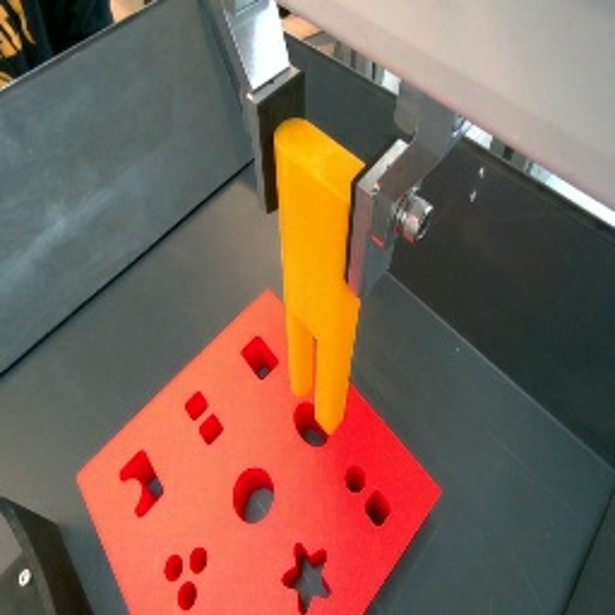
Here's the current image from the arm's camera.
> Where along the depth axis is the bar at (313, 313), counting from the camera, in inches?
6.7 in
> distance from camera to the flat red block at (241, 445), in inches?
13.3 in
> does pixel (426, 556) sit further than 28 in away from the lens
no
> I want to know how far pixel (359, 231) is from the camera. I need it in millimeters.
117 mm
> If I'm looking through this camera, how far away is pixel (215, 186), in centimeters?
55.9 cm
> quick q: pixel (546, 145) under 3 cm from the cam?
no
